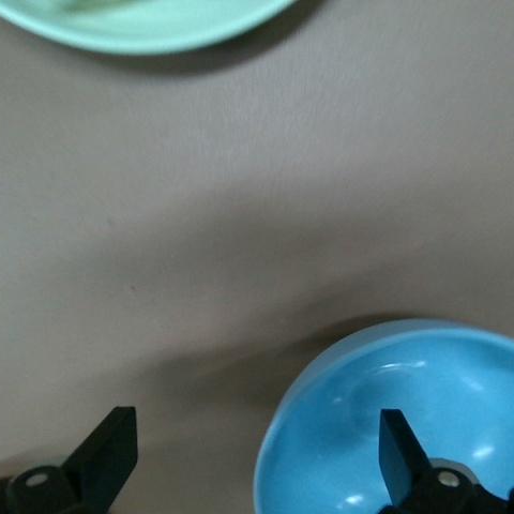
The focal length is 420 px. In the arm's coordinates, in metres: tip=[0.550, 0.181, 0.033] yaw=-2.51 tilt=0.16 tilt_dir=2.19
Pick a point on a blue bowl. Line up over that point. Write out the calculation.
Blue bowl: at (488, 406)
Where the gripper would land: (260, 418)
Error right in the image ≈ 0.106 m
Error up in the image ≈ -0.014 m, after correcting for the viewing angle (in raw pixels, the point is above the landing spot)
Image right, in the arm's axes = (cos(yaw), sin(yaw)) = (cos(-2.51), sin(-2.51)) = (-0.807, -0.590)
Image up, in the arm's axes = (-sin(yaw), cos(yaw)) = (0.590, -0.807)
Move = error right × image right + error up × image up = 0.106 × (-0.807, -0.590) + (-0.014) × (0.590, -0.807) = (-0.094, -0.051) m
New position = tip + move = (0.550, 0.181) + (-0.094, -0.051) = (0.456, 0.130) m
Length of the move = √((-0.094)² + (-0.051)²) = 0.107 m
Already lined up (within 0.02 m)? 0.107 ≥ 0.02, so no
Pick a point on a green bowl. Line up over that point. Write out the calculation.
Green bowl: at (101, 26)
Where the gripper would land: (260, 418)
Error right in the image ≈ -0.056 m
Error up in the image ≈ 0.150 m
Image right, in the arm's axes = (cos(yaw), sin(yaw)) = (cos(-2.51), sin(-2.51)) = (-0.807, -0.590)
Image up, in the arm's axes = (-sin(yaw), cos(yaw)) = (0.590, -0.807)
Move = error right × image right + error up × image up = -0.056 × (-0.807, -0.590) + 0.150 × (0.590, -0.807) = (0.134, -0.088) m
New position = tip + move = (0.550, 0.181) + (0.134, -0.088) = (0.684, 0.093) m
Length of the move = √(0.134² + (-0.088)²) = 0.160 m
Already lined up (within 0.02 m)? 0.160 ≥ 0.02, so no
